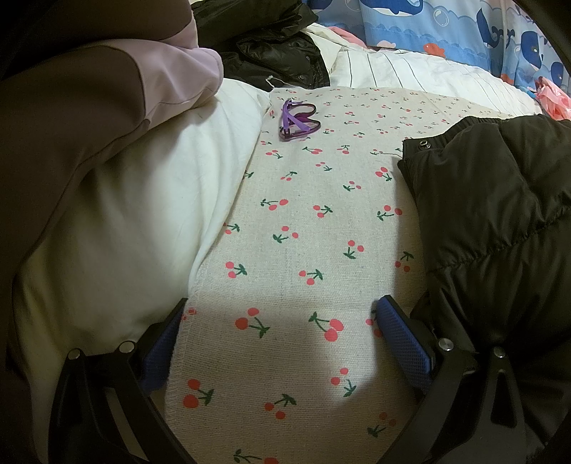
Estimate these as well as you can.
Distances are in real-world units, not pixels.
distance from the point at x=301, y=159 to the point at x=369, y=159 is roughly 0.057 m
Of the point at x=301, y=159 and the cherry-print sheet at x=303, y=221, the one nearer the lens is the cherry-print sheet at x=303, y=221.
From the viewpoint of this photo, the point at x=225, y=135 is 0.139 m away.
